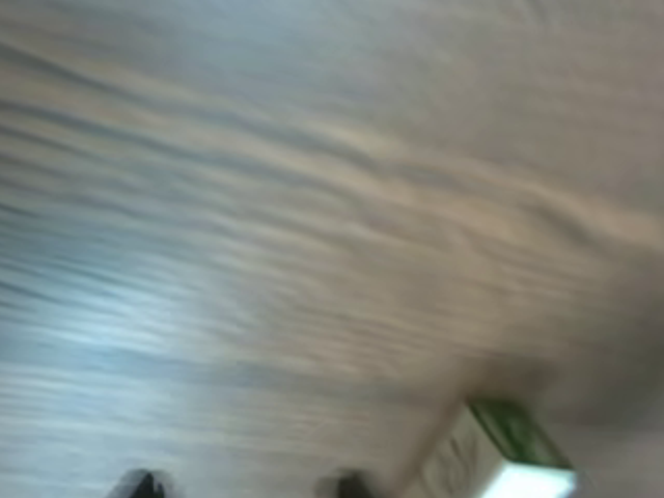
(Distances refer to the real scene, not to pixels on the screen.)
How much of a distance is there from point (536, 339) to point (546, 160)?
0.064 metres

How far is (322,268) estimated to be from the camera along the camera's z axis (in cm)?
18.1

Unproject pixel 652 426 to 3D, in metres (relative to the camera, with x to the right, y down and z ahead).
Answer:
(0.120, 0.068, 0.271)

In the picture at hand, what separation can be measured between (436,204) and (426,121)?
0.079 ft

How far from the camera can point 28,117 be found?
0.444 ft

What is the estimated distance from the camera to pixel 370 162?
17.0 centimetres

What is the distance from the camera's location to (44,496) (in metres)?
0.189

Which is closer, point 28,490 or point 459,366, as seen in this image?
point 28,490

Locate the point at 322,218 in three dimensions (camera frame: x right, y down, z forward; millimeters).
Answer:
(-3, -8, 173)

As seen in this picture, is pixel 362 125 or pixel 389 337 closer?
pixel 362 125

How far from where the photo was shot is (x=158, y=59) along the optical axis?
0.139 m

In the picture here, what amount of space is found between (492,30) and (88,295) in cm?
11.5

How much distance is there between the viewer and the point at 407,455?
23.4cm

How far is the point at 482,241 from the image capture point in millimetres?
195

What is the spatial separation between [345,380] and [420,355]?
0.95 inches

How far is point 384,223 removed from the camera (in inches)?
7.10

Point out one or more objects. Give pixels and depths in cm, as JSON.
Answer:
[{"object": "green-sided block", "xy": [499, 494], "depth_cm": 20.9}]

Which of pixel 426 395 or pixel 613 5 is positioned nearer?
pixel 613 5
